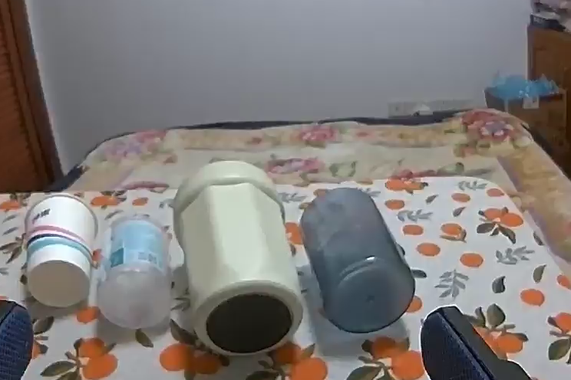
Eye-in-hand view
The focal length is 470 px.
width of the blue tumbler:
5.9 centimeters
